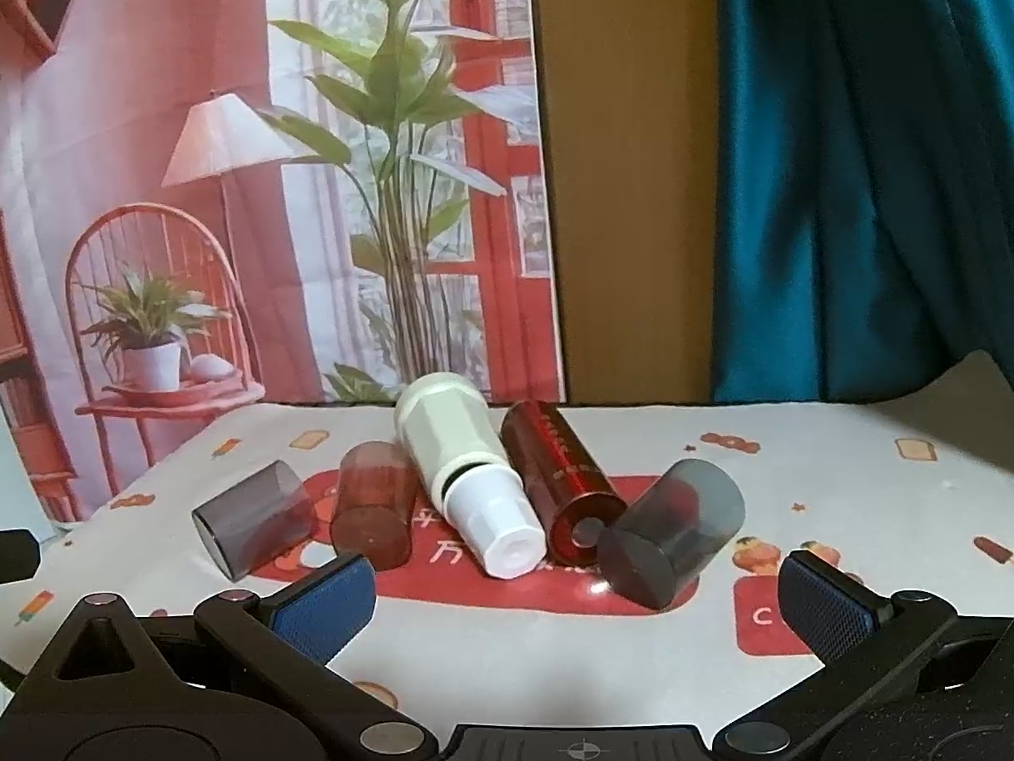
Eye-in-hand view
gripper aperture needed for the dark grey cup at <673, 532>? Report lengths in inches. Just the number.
2.6
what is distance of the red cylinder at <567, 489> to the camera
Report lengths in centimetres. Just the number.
44.6
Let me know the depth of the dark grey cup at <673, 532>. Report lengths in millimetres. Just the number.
389
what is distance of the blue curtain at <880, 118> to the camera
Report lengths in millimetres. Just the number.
459
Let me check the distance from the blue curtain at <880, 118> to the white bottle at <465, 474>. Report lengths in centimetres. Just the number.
46.3
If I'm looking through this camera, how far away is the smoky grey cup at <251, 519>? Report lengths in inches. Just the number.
17.4
